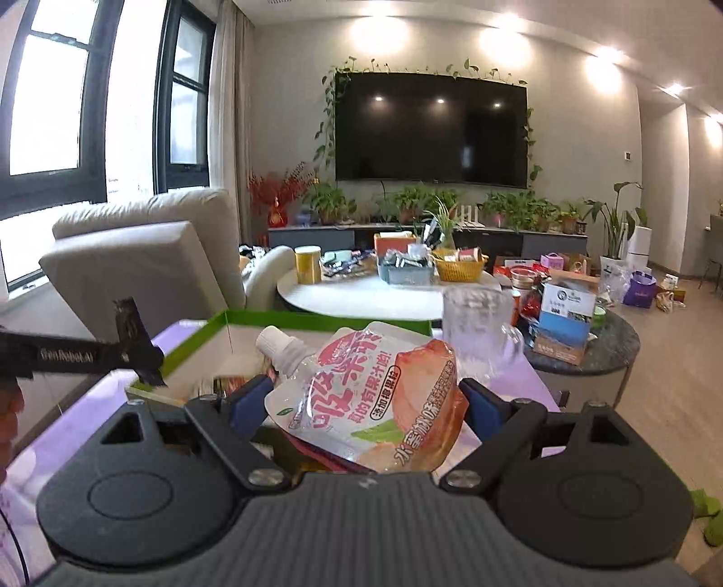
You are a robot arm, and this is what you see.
Input: Distance, the spot at x=499, y=51 to the spot at x=186, y=440?
(a) 12.96 m (b) 6.36 m (c) 3.12 m (d) 26.40 m
Output: (c)
Input: whether the spot at x=186, y=440 is farther from the viewer than the spot at x=499, y=51
(a) Yes (b) No
Output: (b)
Input: what depth is the spot at x=320, y=187 at
(a) 2.48 m (b) 1.34 m
Output: (a)
Input: Give me the depth of the spot at x=579, y=230.
(a) 0.86 m (b) 1.44 m (c) 0.51 m (d) 2.42 m
Output: (d)
Input: Judging from the image, how far is the spot at x=228, y=167 from the spot at x=316, y=140?
(a) 0.10 m (b) 0.37 m (c) 0.71 m (d) 0.19 m
Output: (c)
